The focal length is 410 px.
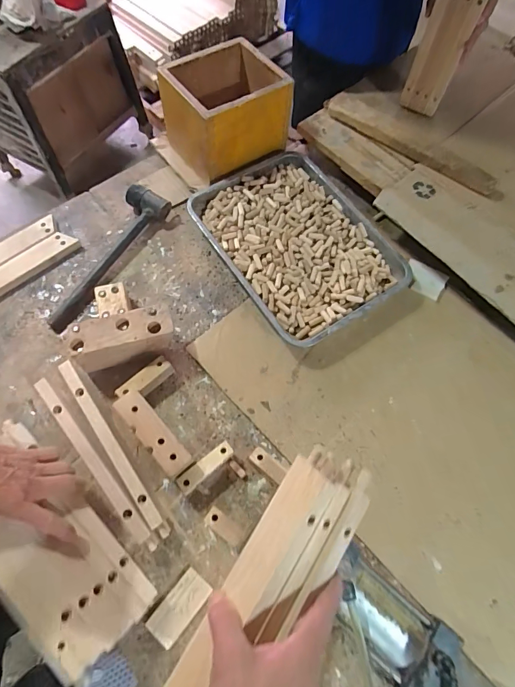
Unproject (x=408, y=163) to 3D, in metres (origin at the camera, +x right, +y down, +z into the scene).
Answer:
(0.306, -0.365, 0.804)

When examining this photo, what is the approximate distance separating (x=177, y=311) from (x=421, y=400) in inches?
18.09

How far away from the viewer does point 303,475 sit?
0.395 meters

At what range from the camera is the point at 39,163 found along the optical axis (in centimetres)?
146.1

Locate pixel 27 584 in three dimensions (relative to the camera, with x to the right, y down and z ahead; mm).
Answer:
(-266, 279, 492)

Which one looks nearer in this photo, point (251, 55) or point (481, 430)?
point (481, 430)

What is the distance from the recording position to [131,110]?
1.596 metres

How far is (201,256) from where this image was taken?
798 mm

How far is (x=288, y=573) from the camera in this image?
0.380m

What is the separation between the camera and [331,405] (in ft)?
2.274

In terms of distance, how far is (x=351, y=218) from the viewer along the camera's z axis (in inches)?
31.76

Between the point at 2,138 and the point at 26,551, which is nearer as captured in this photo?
the point at 26,551

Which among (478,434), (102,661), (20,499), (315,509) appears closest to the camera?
(315,509)

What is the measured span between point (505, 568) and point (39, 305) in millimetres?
864

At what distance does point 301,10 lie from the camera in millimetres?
816

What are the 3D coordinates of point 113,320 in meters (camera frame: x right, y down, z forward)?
(-0.230, -0.037, 0.653)

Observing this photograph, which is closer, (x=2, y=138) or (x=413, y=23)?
(x=413, y=23)

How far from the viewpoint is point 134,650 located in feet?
1.856

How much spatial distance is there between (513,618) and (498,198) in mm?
694

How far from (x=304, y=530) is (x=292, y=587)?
0.050 m

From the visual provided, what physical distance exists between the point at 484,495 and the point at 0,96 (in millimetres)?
1628

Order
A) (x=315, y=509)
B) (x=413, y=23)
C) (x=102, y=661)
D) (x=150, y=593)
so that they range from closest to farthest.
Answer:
(x=315, y=509) < (x=150, y=593) < (x=413, y=23) < (x=102, y=661)

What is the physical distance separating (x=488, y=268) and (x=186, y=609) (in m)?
0.718
